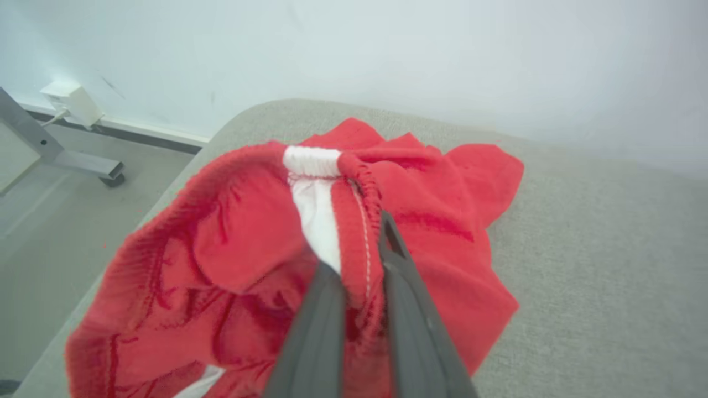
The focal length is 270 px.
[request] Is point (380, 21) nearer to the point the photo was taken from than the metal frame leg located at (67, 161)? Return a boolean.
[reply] True
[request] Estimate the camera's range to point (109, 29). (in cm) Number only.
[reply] 46.1
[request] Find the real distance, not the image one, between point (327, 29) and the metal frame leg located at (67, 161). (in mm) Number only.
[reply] 694
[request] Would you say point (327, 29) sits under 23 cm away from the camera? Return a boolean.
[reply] False
